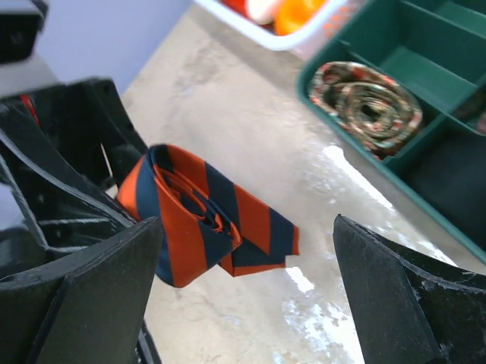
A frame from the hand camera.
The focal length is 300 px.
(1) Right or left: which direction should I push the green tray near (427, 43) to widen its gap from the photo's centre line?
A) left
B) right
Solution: B)
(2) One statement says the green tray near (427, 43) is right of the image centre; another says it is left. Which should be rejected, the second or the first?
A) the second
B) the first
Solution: A)
